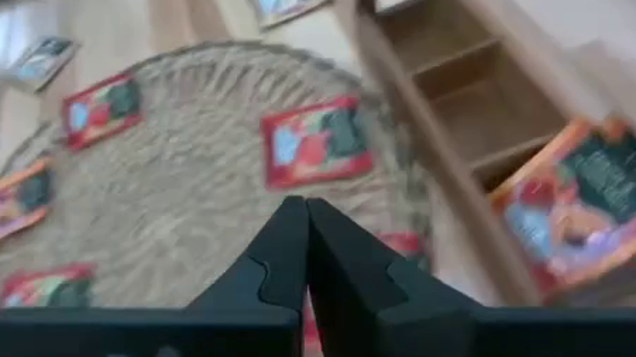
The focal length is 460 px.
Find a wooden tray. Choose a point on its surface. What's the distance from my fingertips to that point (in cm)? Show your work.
Where the fingertips would meet: at (305, 211), depth ≈ 10.9 cm
Wooden tray: at (482, 117), depth ≈ 30.8 cm
Forward = object depth − fingertip depth = 30.8 − 10.9 = 19.9 cm
Right of the fingertips ≈ 13.9 cm
Down from the fingertips ≈ -2.9 cm
Distance = √(forward² + right² + down²) = √(19.9² + 13.9² + (-2.9)²) = 24.4 cm
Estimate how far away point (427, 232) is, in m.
0.278
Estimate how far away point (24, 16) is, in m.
0.583
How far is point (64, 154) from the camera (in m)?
0.406
